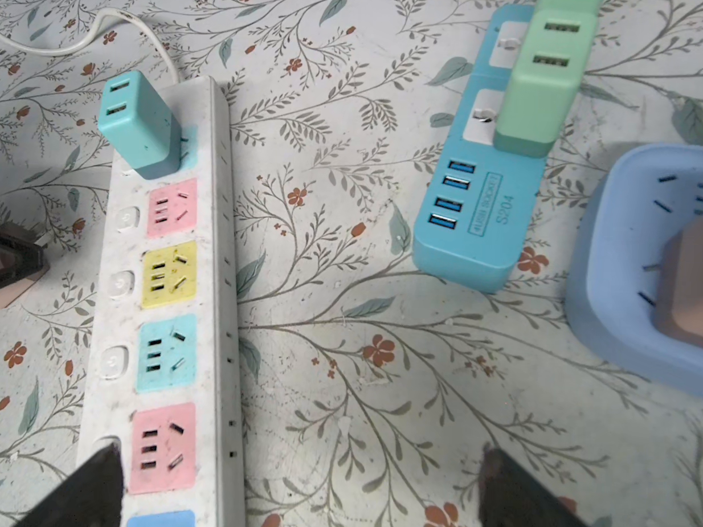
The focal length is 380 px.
1. Is the teal end socket at <137, 122> or the white power strip at <144, 362> nearer my end effector?
white power strip
2. Is the blue power strip at <478, 200> less than 7cm from where the fingers end? (Y/N)
N.
